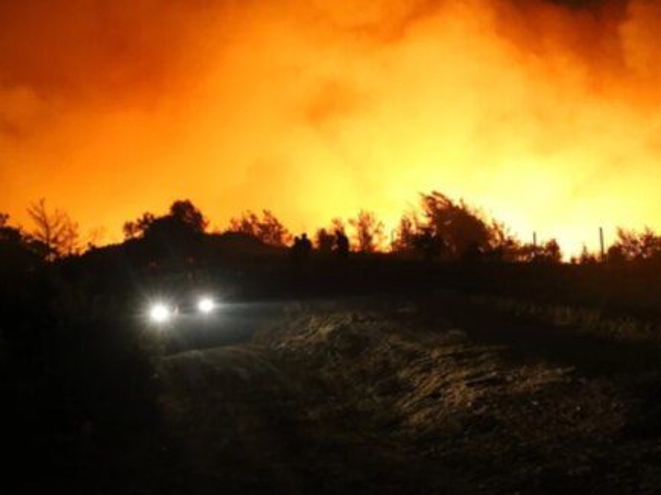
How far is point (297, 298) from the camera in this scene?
36814 mm

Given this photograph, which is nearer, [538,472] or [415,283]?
[538,472]

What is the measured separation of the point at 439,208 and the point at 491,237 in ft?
16.4

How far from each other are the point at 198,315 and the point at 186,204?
40.0 m

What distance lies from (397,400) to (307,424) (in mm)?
2221

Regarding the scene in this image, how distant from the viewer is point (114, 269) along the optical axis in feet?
137

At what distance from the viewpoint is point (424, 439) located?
478 inches

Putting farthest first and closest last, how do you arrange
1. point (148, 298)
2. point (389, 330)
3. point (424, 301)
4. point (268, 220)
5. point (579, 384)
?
point (268, 220) → point (148, 298) → point (424, 301) → point (389, 330) → point (579, 384)

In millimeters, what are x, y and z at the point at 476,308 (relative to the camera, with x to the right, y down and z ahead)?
(4567, 1930, 23980)

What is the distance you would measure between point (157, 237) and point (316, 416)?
37.4m

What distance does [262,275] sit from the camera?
42.0m

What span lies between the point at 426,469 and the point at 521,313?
12.4 metres

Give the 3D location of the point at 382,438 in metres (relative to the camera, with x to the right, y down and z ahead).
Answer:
(0.85, 3.14, 12.67)

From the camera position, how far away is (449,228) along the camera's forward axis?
60437 mm

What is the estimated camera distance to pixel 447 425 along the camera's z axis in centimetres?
1246

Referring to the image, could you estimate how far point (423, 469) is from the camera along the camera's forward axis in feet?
34.4

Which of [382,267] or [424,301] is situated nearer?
[424,301]

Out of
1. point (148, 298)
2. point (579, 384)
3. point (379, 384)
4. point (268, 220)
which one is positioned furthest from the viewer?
point (268, 220)

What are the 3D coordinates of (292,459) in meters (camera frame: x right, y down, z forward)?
(-0.55, 3.10, 11.38)

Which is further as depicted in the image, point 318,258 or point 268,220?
point 268,220

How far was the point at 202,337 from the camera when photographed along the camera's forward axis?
2771 centimetres

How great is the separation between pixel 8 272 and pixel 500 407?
7883 millimetres

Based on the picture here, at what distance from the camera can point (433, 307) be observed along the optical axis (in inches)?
974
